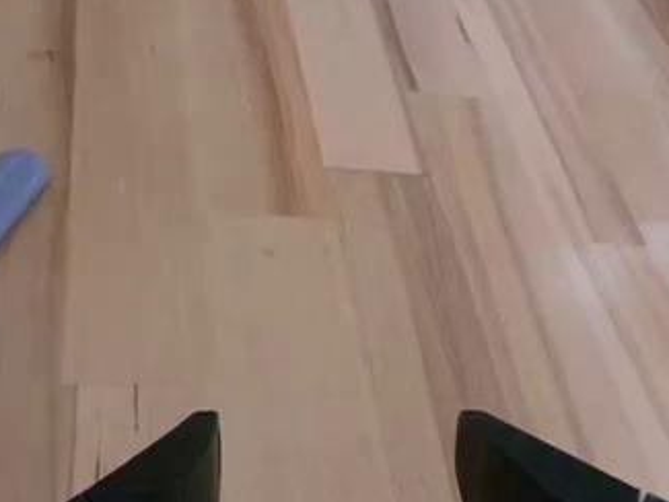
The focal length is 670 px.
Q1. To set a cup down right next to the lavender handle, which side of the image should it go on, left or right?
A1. Left.

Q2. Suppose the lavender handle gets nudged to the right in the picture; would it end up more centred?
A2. Yes.

